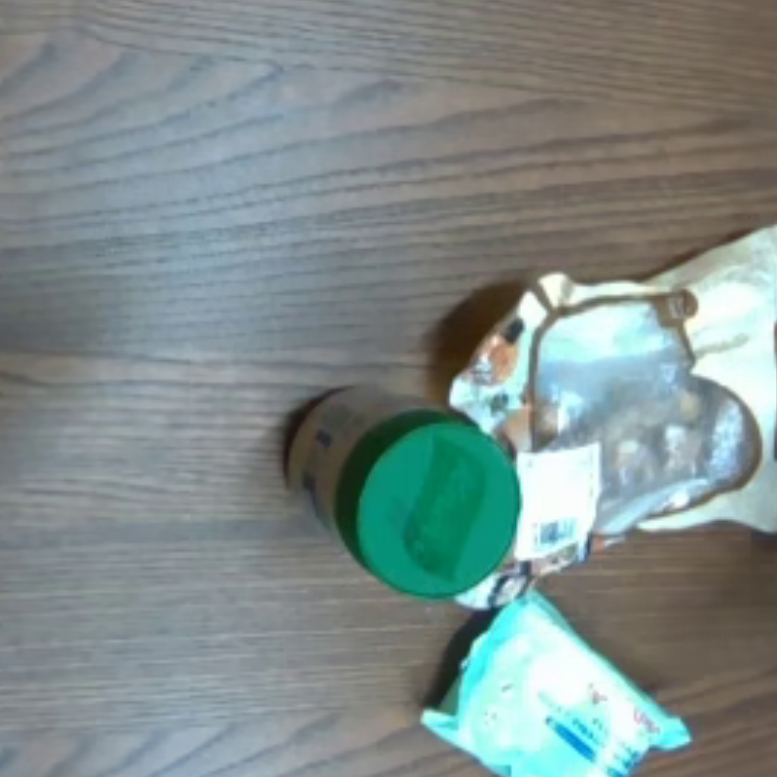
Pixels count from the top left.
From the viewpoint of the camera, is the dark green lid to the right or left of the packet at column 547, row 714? Left.
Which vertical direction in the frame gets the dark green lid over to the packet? Down.
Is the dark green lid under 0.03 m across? Nope.
